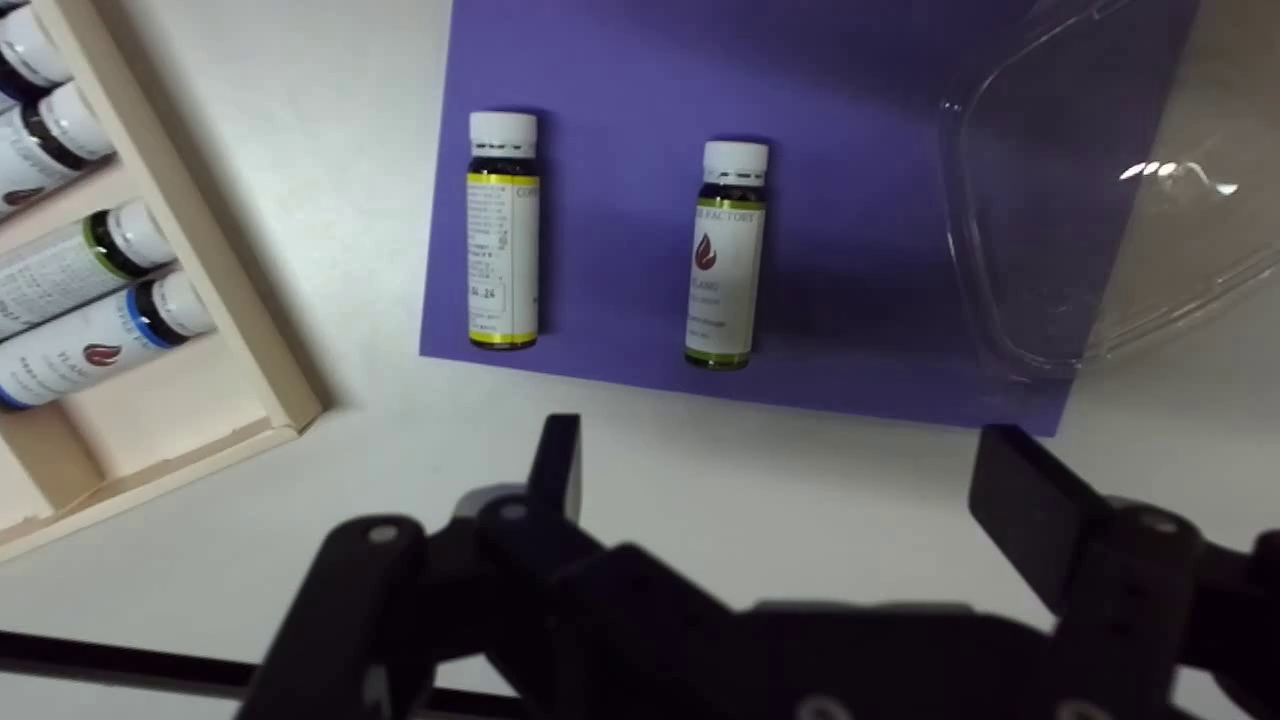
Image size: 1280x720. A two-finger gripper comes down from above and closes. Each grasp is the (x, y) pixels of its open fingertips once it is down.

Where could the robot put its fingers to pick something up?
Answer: [[442, 227], [571, 235]]

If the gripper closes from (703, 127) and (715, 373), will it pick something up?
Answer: Yes

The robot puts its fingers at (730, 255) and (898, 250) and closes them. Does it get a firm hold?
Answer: No

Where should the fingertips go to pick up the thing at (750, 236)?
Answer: [[658, 252], [783, 257]]

